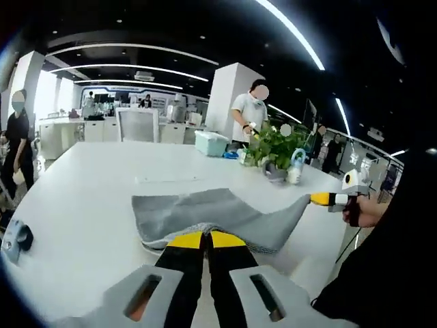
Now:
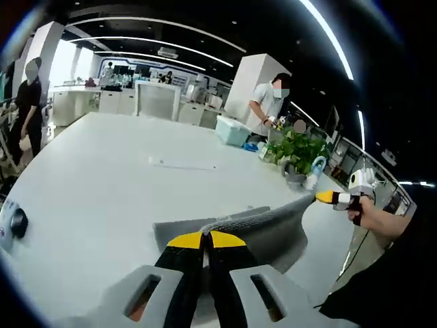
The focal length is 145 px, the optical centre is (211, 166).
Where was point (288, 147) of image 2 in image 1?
[265, 148]
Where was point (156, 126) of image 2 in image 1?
[140, 149]
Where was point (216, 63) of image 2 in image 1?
[191, 80]
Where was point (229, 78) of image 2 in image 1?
[206, 93]
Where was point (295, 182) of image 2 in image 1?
[278, 178]
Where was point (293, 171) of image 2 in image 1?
[274, 168]
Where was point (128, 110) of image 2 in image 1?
[113, 137]
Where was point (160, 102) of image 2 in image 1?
[141, 127]
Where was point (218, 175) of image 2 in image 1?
[200, 184]
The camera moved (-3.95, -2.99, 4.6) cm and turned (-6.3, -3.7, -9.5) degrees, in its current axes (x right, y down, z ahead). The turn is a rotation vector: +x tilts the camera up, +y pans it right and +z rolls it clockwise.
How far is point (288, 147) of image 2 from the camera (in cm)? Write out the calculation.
Match in image 1: (265, 148)
Lens distortion: too large to triangulate
Depth ≈ 72.3 cm
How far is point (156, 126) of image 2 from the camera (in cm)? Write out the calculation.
Match in image 1: (140, 149)
Lens distortion: too large to triangulate
Depth ≈ 76.4 cm
